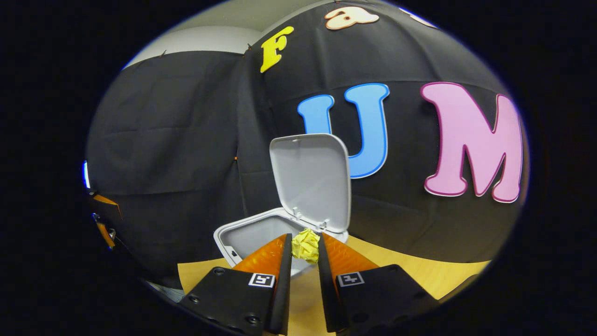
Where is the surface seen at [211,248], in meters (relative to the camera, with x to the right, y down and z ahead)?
(-0.606, 0.590, 0.753)

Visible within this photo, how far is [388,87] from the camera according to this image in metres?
0.292

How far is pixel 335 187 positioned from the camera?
0.246 metres

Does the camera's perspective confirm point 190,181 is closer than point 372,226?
No

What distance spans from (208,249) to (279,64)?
1311mm

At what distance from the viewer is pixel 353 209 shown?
455mm

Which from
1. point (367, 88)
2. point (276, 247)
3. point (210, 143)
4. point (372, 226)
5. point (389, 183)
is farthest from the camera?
point (210, 143)

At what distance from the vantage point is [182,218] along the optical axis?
651mm

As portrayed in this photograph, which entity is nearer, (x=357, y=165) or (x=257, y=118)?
(x=357, y=165)

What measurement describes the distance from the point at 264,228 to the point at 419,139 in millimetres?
489

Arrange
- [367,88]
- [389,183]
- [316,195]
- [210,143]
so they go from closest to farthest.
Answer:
[316,195]
[367,88]
[389,183]
[210,143]

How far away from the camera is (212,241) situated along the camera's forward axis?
75.6cm

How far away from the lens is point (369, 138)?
0.382 metres

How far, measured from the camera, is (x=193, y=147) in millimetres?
625

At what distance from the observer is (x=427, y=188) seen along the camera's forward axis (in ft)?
0.953

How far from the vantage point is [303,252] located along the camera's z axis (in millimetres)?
120

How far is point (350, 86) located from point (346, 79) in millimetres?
30

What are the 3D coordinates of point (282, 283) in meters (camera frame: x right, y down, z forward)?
(-0.011, 0.073, 0.062)

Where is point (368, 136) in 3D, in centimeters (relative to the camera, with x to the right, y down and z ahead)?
(19.1, -11.3, 38.3)

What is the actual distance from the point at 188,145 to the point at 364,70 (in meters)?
0.886

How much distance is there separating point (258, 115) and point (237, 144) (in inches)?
7.86

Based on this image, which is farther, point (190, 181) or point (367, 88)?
point (190, 181)

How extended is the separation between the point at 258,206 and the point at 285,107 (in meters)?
0.561
